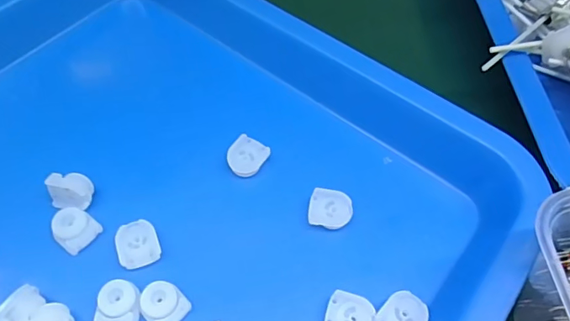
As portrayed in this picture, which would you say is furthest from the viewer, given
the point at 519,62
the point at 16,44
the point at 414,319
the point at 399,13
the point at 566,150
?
the point at 399,13

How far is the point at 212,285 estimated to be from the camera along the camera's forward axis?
0.652 ft

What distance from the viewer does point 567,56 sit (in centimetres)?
22.3

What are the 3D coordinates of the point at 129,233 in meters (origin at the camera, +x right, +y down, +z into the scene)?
(-0.064, 0.030, 0.198)

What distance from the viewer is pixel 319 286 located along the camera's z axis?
202 millimetres

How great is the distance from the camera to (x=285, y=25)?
0.817 feet

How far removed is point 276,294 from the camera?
20.0 centimetres

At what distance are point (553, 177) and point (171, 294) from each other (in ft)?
0.53

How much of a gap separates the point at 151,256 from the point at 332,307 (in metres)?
0.08

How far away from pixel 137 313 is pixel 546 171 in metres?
0.18

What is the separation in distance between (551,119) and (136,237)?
0.615 ft

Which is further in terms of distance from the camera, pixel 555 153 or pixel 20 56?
pixel 20 56

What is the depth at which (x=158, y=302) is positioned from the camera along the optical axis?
0.18 meters

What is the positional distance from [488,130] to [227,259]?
0.13m

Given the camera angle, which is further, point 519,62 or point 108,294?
point 519,62

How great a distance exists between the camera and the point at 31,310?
0.583ft

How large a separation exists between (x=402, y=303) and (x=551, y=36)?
147mm

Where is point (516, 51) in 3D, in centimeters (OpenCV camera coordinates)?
(11.4, -5.3, 23.5)

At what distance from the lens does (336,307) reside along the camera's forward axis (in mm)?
186

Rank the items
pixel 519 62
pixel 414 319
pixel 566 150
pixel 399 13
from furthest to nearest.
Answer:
pixel 399 13 → pixel 519 62 → pixel 566 150 → pixel 414 319

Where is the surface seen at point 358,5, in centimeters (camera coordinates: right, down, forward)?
(4.7, -10.0, 30.8)

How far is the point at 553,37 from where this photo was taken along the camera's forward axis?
0.23 meters
